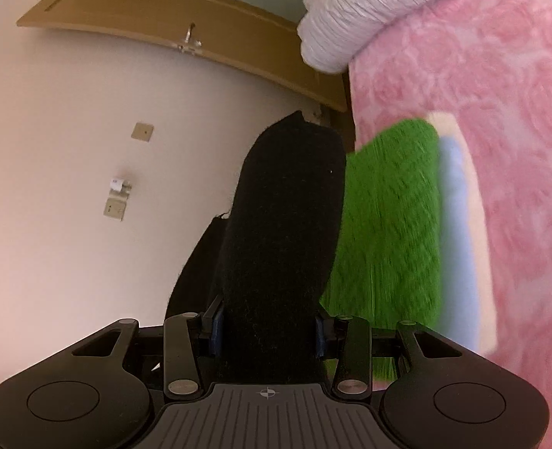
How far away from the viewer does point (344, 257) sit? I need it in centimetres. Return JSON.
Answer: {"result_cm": 29.5}
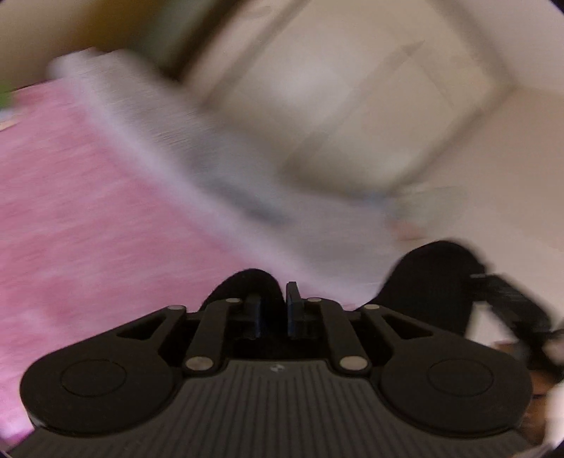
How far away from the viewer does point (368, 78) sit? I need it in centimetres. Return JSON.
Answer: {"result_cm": 144.3}
